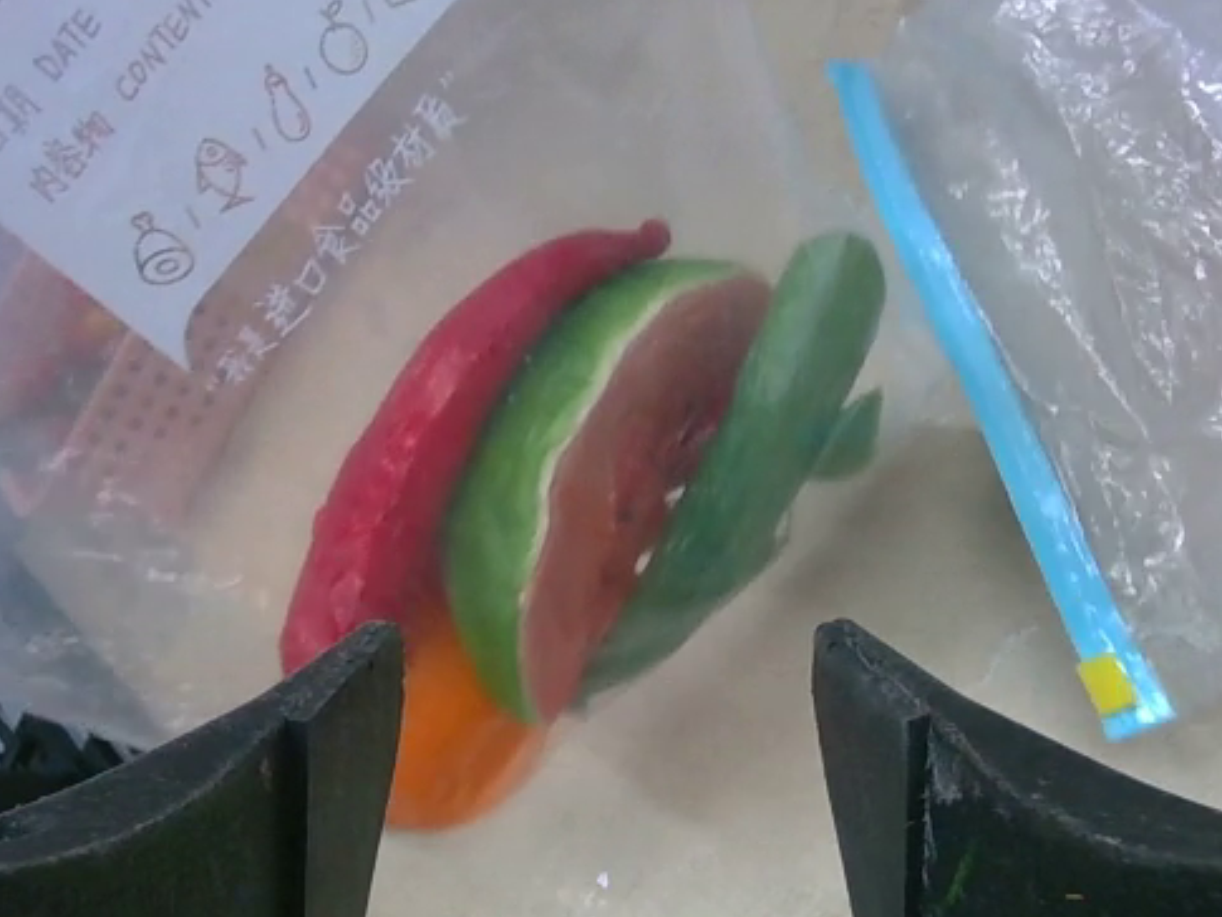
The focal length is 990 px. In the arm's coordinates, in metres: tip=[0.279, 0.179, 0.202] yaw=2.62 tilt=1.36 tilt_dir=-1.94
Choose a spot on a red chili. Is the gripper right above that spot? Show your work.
Red chili: pixel (371, 560)
Where the gripper would land: (984, 797)
Offset right in the image ≈ -0.085 m
Offset up in the image ≈ 0.042 m
Image right, in the arm's axes = (cos(yaw), sin(yaw)) = (cos(2.62), sin(2.62)) = (-0.867, 0.498)
Image up, in the arm's axes = (-sin(yaw), cos(yaw)) = (-0.498, -0.867)
Move = offset right × image right + offset up × image up = -0.085 × (-0.867, 0.498) + 0.042 × (-0.498, -0.867) = (0.053, -0.079) m
New position = tip + move = (0.279, 0.179) + (0.053, -0.079) = (0.332, 0.100) m
Distance to move = √(0.053² + (-0.079)²) = 0.095 m
Lined up (within 0.02 m)? 0.095 ≥ 0.02, so no
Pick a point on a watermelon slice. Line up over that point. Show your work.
Watermelon slice: pixel (605, 421)
Where the gripper would land: (984, 797)
Offset right in the image ≈ -0.032 m
Offset up in the image ≈ 0.069 m
Image right, in the arm's axes = (cos(yaw), sin(yaw)) = (cos(2.62), sin(2.62)) = (-0.867, 0.498)
Image up, in the arm's axes = (-sin(yaw), cos(yaw)) = (-0.498, -0.867)
Move = offset right × image right + offset up × image up = -0.032 × (-0.867, 0.498) + 0.069 × (-0.498, -0.867) = (-0.007, -0.076) m
New position = tip + move = (0.279, 0.179) + (-0.007, -0.076) = (0.272, 0.103) m
Distance to move = √((-0.007)² + (-0.076)²) = 0.076 m
Lined up to begin with (within 0.02 m)? 0.076 ≥ 0.02, so no
